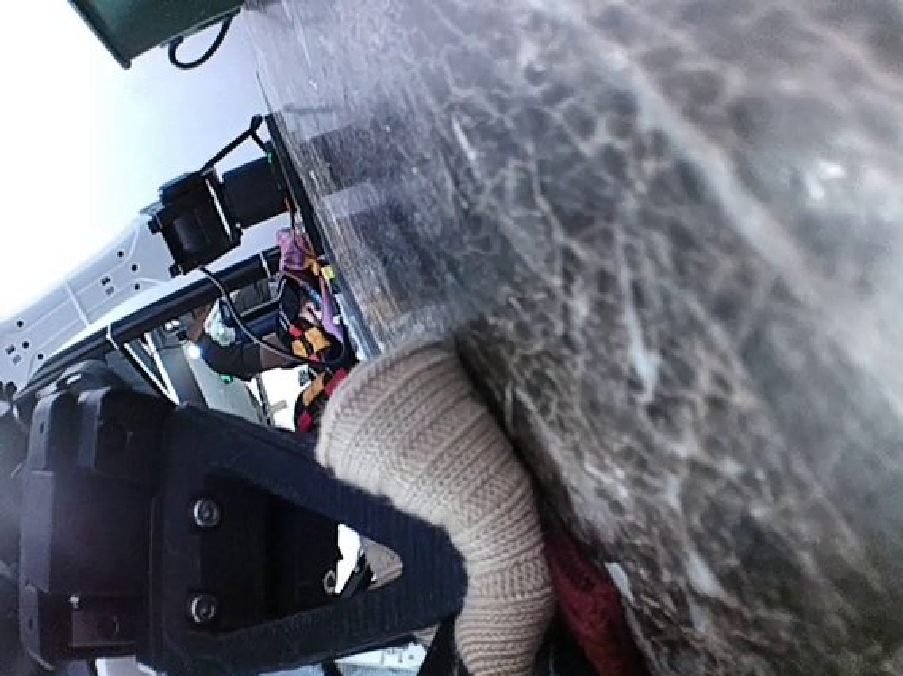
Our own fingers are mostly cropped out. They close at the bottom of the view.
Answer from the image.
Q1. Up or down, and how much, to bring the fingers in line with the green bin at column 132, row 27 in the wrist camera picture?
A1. In end-effector coordinates, the vertical delta from the gripper's pointing axis to the green bin at column 132, row 27 is 16.8 cm up.

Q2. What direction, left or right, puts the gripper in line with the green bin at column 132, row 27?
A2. Aligning the TCP with the green bin at column 132, row 27 requires a shift to the left.

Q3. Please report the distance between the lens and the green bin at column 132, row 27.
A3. The green bin at column 132, row 27 has a depth from the camera of 19.8 cm.

